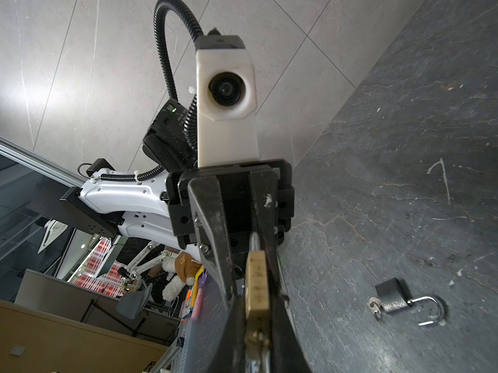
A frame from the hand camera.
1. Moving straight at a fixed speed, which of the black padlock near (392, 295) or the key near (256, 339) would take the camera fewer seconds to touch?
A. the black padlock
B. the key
B. the key
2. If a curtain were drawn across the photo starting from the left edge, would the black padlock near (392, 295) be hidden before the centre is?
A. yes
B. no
B. no
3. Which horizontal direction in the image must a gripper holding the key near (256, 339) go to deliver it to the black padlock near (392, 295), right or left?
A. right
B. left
A. right
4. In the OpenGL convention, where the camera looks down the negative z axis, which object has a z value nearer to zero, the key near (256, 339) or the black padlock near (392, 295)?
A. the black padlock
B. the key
B. the key
